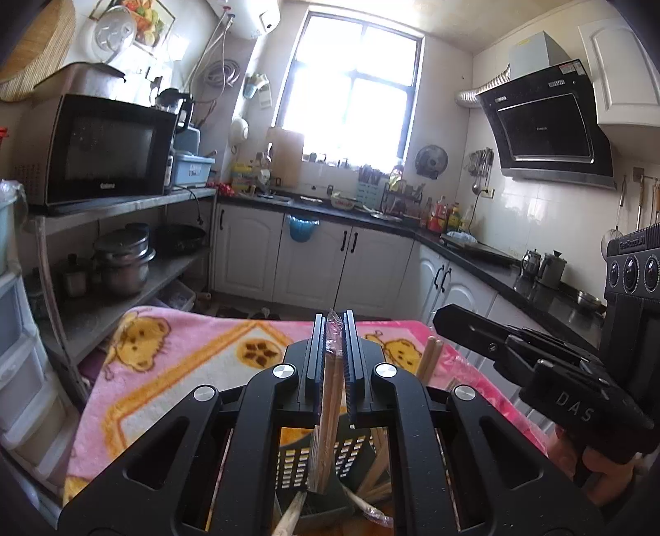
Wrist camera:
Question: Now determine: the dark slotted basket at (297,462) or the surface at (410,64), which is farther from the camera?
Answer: The surface at (410,64) is deeper.

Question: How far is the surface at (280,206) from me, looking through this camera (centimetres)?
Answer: It's about 142.5cm away.

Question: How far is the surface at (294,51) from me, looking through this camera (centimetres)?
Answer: Roughly 163.4cm from the viewpoint.

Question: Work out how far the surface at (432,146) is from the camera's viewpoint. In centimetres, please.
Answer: Close to 185.0cm.

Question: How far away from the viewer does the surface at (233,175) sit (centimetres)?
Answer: It's about 176.9cm away.

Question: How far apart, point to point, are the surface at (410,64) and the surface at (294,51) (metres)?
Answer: I get 1.079m.

